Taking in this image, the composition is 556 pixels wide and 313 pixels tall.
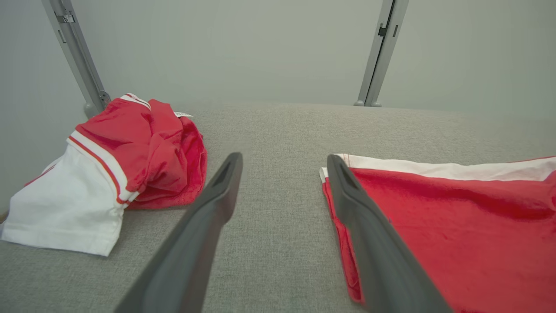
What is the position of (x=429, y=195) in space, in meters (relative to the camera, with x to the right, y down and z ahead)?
(0.157, 0.047, 0.214)

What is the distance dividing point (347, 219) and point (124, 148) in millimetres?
239

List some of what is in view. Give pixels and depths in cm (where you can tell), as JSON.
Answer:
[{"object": "grey fabric-covered table", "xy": [278, 131], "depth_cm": 33.7}, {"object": "white side band", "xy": [440, 170]}]

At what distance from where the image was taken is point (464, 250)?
17.2 cm

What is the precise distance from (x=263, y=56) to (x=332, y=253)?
668 mm

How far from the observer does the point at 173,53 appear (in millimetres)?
705

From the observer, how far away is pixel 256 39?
679mm

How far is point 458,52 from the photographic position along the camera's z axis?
686 millimetres

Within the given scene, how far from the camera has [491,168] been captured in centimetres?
22.8

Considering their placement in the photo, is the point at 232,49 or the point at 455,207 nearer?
the point at 455,207

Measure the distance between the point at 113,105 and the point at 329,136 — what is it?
300mm

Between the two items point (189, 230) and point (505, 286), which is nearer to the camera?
point (189, 230)

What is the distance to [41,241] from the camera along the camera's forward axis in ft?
0.595

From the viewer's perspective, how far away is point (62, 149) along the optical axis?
0.577 metres

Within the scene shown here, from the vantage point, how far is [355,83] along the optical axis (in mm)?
760

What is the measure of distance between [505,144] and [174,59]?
87.5cm

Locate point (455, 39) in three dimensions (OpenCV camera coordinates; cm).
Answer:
(58.1, -35.9, 66.3)

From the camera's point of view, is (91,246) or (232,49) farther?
(232,49)
